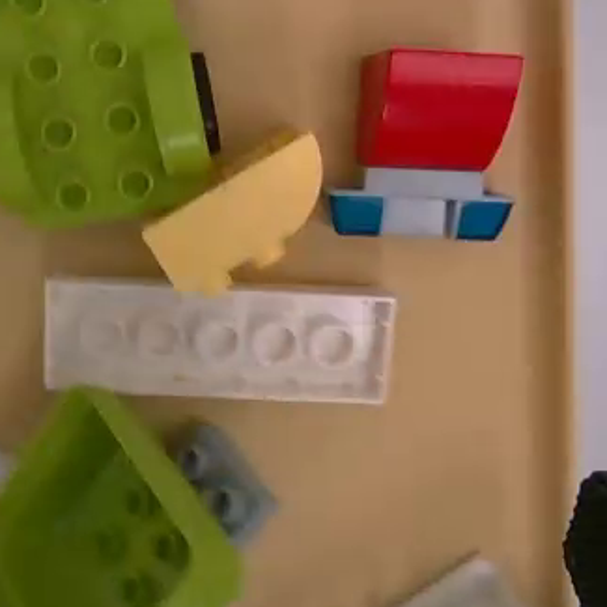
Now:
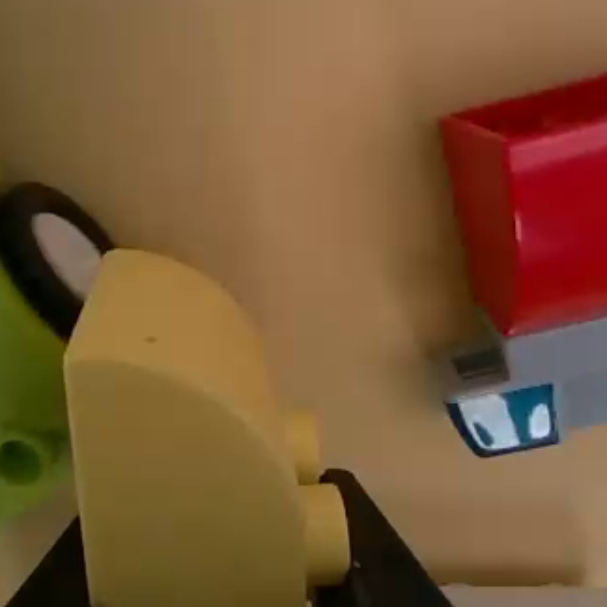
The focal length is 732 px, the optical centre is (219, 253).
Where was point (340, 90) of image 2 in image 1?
[319, 28]
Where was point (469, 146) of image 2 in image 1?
[375, 64]
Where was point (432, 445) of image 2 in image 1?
[312, 240]
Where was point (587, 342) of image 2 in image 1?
[405, 180]
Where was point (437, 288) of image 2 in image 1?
[339, 149]
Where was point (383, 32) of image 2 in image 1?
[348, 5]
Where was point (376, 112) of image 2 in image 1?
[333, 45]
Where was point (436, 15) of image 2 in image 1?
[375, 5]
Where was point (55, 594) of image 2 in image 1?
on the gripper
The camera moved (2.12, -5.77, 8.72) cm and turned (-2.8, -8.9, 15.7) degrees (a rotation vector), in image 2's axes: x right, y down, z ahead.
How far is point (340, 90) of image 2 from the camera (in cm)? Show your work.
In image 1: (319, 28)
Lens distortion: small
Without the rotation = (319, 28) rotated by (2.8, 8.9, -15.7) degrees = (366, -54)
Disparity in y = -54 - 90 = -144 px
Pixels from centre = -54 - 253 = -307 px
Depth = (focal length × move down - pixels from centre × move ahead) / disparity = (732 × (-5.77) - (-307) × 8.72) / (-144) = (-4223.64 - (-2677.04)) / (-144) = -1546.6 / (-144) = 10.7 cm
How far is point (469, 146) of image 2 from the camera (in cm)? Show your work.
In image 1: (375, 64)
Lens distortion: small
Without the rotation = (375, 64) rotated by (2.8, 8.9, -15.7) degrees = (434, -36)
Disparity in y = -36 - 146 = -182 px
Pixels from centre = -36 - 253 = -289 px
Depth = (focal length × move down - pixels from centre × move ahead) / disparity = (732 × (-5.77) - (-289) × 8.72) / (-182) = (-4223.64 - (-2520.08)) / (-182) = -1703.56 / (-182) = 9.4 cm
